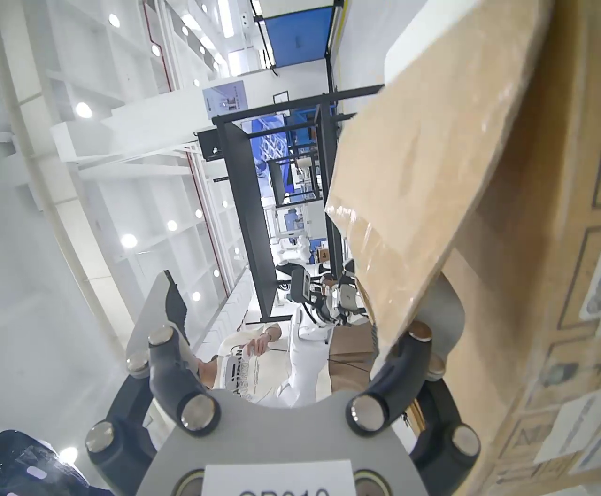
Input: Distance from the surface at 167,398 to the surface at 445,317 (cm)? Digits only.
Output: 9.1
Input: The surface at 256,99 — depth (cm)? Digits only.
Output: 344.6
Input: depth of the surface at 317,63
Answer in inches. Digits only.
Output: 133.3
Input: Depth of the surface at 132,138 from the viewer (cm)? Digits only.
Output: 327.2
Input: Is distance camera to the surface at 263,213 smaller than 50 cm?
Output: no
